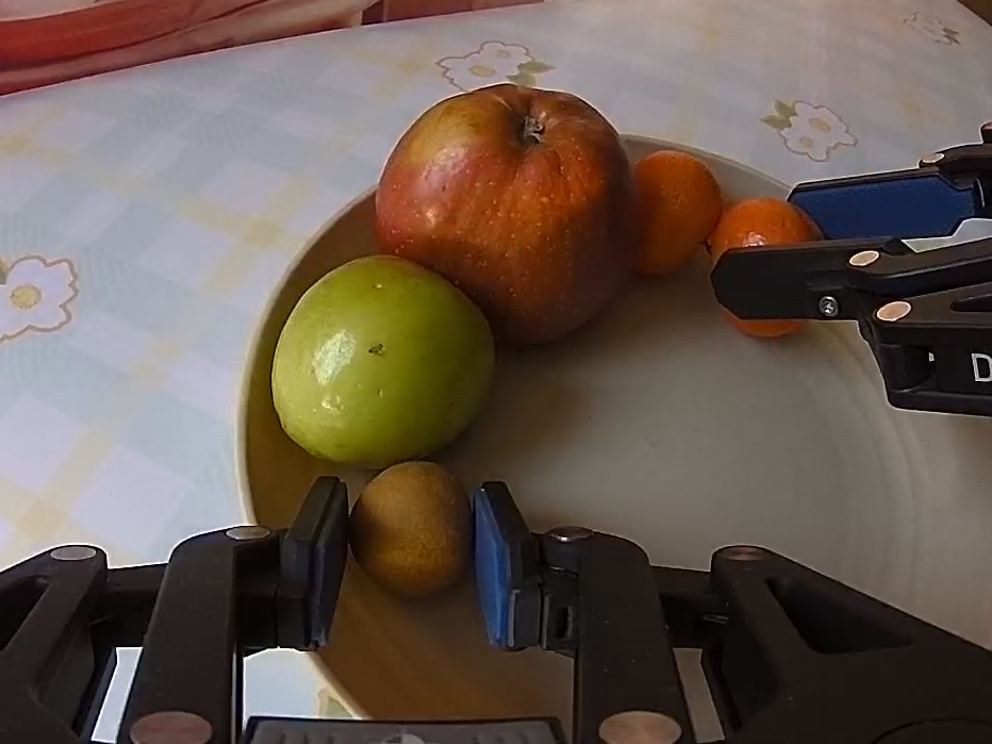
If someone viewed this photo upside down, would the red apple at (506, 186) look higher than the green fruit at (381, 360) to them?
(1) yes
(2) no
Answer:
(2)
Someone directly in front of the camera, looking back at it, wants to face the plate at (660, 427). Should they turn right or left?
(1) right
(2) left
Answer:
(2)
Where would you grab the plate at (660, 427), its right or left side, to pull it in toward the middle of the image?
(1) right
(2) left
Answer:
(2)
